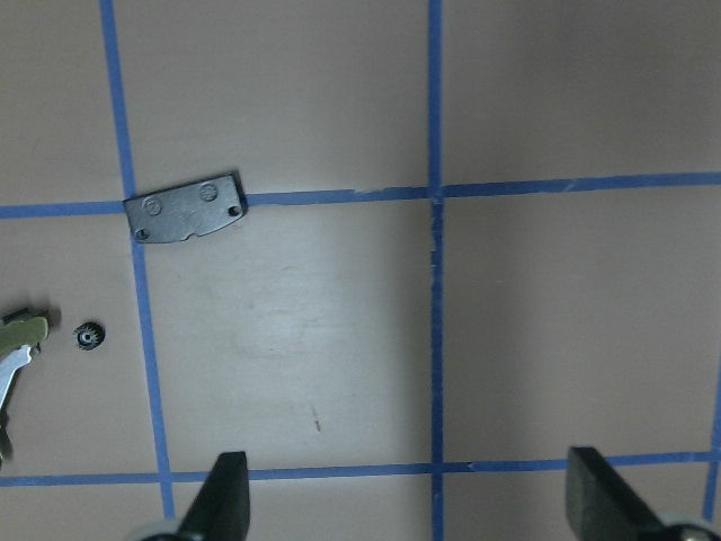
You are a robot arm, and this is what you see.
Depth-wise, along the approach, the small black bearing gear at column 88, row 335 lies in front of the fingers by 26.8 cm.
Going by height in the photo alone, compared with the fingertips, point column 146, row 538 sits lower.
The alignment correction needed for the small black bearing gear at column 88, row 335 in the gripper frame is 24.2 cm to the left and 2.5 cm down.
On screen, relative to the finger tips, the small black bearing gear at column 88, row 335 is higher.
